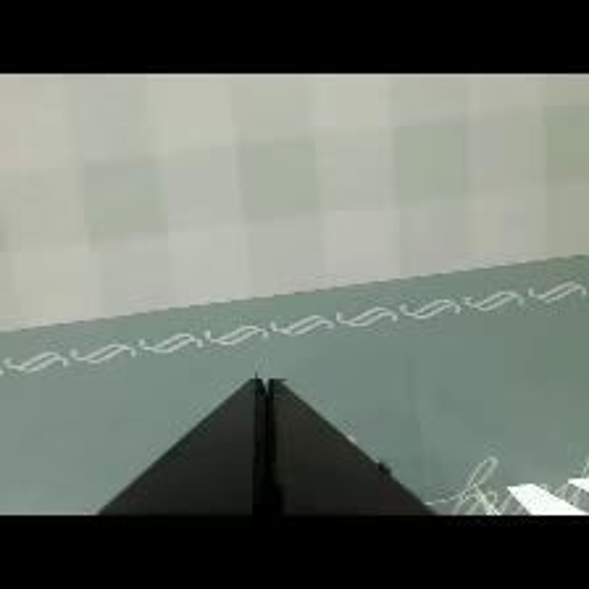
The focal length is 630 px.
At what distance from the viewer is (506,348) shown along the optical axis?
1.136 ft

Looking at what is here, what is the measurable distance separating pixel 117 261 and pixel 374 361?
146 millimetres

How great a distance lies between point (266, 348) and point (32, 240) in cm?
13.1

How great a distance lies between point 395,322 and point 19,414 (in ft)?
0.67

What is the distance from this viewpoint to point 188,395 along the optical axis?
339 millimetres

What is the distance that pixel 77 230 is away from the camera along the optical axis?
1.034 ft

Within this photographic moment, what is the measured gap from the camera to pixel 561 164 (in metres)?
0.33

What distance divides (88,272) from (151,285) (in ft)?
0.10

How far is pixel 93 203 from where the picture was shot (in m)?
0.31

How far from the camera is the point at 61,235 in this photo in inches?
12.41

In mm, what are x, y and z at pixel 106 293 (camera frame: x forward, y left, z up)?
(322, 86, 6)

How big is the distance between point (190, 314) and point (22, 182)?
105 millimetres

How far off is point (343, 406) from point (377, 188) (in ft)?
0.39

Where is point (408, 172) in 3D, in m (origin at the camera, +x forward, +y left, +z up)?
(0.321, -0.068, 0.067)

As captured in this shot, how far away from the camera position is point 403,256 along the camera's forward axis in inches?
13.04

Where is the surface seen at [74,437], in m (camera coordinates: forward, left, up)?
(0.338, 0.107, -0.071)

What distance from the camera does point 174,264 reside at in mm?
323

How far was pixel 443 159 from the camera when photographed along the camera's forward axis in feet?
1.05
